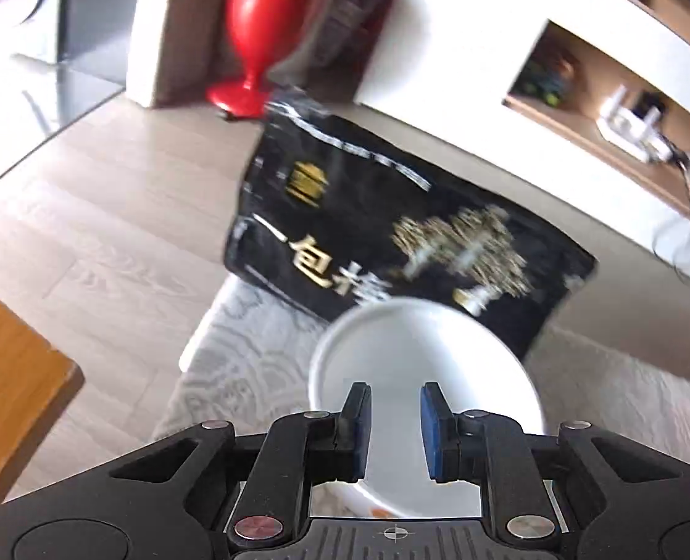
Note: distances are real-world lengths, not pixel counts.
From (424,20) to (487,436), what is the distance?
4.919ft

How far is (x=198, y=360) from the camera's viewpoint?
31.4cm

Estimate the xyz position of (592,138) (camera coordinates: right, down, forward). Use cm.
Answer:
(90.4, -53.1, 146.9)

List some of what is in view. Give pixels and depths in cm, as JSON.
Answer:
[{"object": "white bowl", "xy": [423, 343], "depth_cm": 29.4}]

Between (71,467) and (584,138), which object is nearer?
(71,467)

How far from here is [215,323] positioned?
13.40 inches

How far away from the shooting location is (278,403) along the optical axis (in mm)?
311

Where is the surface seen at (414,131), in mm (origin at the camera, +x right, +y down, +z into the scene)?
(237, -522, 1548)

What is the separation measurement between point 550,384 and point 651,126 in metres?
1.710

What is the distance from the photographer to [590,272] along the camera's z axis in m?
0.267

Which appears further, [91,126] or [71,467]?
[91,126]

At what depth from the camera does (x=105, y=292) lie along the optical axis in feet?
2.587

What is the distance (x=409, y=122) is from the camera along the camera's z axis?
156.0cm

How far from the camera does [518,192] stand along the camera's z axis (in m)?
1.507

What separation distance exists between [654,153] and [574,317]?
974 millimetres

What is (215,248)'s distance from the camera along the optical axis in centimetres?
94.0

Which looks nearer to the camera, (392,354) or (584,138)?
(392,354)

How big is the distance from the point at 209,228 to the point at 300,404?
2.406 ft
